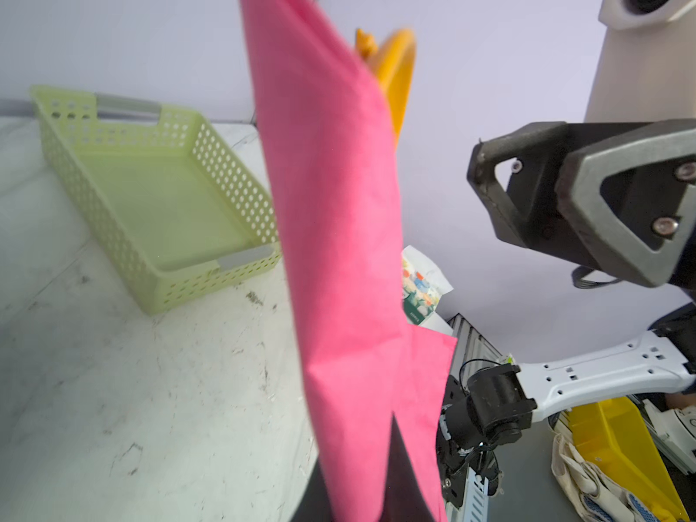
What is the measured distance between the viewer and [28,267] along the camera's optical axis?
1.050 feet

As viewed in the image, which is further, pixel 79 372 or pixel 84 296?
pixel 84 296

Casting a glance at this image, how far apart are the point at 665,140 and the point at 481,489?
519 millimetres

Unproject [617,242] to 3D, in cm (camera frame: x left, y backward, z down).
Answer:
(-10.4, -10.7, -0.7)

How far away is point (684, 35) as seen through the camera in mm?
117

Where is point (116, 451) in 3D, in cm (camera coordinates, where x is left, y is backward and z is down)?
(20.1, -27.0, 15.5)

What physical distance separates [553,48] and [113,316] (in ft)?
2.450

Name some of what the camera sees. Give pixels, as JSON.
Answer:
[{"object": "napkin", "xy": [343, 226]}]

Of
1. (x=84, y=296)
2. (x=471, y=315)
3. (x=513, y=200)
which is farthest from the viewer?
(x=471, y=315)

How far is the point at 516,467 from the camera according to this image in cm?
51.8

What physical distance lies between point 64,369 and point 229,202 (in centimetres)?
30.8

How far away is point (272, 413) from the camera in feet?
1.172

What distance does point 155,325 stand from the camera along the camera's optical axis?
0.350 metres

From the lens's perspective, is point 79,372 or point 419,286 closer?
point 79,372

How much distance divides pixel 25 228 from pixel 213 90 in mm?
450

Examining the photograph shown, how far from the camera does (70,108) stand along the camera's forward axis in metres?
0.390

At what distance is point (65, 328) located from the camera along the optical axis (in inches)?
12.00

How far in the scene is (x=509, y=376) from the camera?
41.1 centimetres
